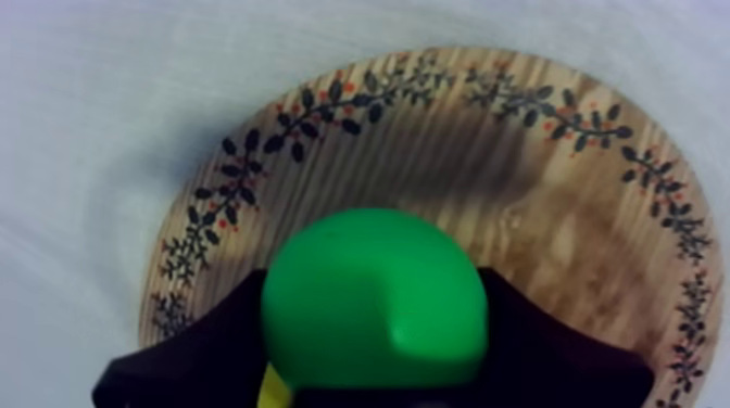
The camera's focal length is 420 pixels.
Q1. If I'm looking through this camera, how far away is pixel (185, 324)?
A1. about 191 millimetres

Q2. How far away does pixel (479, 91) sit from the point where this was shot?
A2. about 173 millimetres

Q3. the depth at pixel (564, 107)?
A3. about 170 millimetres

